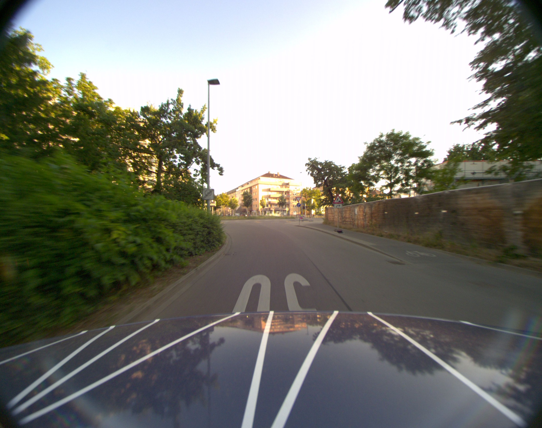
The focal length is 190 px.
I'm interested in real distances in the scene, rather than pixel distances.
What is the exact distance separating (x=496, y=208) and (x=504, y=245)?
45.1 inches

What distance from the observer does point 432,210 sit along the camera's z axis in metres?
8.45

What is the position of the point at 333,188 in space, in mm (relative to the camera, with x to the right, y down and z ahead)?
(7583, -3472, 23590)

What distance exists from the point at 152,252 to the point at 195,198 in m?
7.06

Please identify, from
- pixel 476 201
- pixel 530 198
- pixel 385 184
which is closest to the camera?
pixel 530 198

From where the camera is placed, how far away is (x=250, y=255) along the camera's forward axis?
7864 mm

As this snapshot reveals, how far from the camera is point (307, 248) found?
911 centimetres

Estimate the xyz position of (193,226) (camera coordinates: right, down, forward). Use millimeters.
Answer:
(-2801, 364, 6800)

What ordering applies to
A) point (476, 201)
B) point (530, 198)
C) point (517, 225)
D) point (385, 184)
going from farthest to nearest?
1. point (385, 184)
2. point (476, 201)
3. point (517, 225)
4. point (530, 198)

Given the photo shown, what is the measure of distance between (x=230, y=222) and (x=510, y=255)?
93.7 ft

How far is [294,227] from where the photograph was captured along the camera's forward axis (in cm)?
2217

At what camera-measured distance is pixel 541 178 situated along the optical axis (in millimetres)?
5578

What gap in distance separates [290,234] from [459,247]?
9.53 metres

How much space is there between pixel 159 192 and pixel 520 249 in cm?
1347

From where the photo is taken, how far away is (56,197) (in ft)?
8.04

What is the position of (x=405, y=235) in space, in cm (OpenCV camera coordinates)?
(692, 98, 983)

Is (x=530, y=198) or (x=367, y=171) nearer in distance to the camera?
(x=530, y=198)

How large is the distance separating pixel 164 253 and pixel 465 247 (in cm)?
964

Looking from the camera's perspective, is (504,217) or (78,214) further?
(504,217)

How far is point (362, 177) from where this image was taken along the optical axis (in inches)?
542

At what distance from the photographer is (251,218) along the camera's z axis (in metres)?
41.2

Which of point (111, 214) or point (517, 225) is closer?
point (111, 214)

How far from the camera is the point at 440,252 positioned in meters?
7.58
